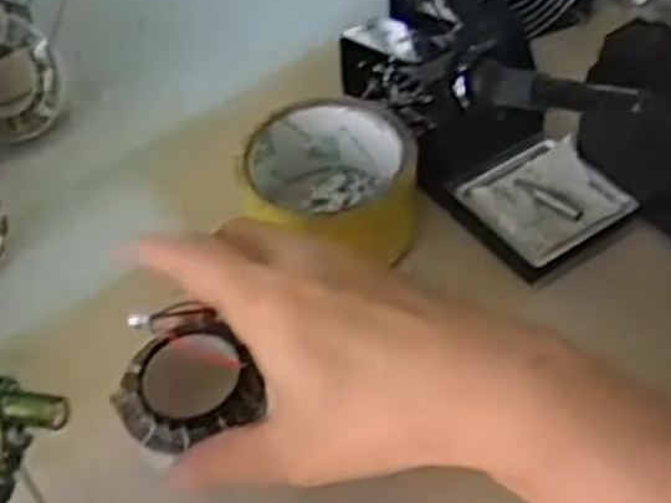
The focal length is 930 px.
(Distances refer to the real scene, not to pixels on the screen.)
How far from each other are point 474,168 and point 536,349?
0.172 metres

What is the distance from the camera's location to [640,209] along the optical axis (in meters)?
0.461

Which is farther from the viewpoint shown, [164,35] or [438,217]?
[164,35]

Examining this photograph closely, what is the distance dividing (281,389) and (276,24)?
0.361 m

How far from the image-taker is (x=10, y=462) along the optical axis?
342 mm

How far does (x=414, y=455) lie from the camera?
1.025 ft

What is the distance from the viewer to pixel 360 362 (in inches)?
12.48

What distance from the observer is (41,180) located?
1.773 ft

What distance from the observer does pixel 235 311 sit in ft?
1.096

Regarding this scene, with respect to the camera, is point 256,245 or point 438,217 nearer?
point 256,245

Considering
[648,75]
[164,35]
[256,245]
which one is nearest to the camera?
[256,245]

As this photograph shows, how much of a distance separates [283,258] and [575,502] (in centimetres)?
13.5

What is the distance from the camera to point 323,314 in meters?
0.323

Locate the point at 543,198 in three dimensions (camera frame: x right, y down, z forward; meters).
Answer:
(0.103, -0.026, 0.460)

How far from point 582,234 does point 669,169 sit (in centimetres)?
5.3

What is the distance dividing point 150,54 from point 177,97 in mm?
42

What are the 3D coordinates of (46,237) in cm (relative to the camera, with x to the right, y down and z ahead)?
(-14.9, -0.6, 50.5)

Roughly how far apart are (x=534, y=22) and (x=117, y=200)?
0.856 feet

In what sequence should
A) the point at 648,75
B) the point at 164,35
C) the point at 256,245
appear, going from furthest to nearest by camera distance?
the point at 164,35
the point at 648,75
the point at 256,245

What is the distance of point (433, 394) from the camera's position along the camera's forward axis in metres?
0.311

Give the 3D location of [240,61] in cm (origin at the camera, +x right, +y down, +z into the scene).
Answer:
(-5.9, -11.9, 61.4)

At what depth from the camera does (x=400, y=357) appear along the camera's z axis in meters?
0.316
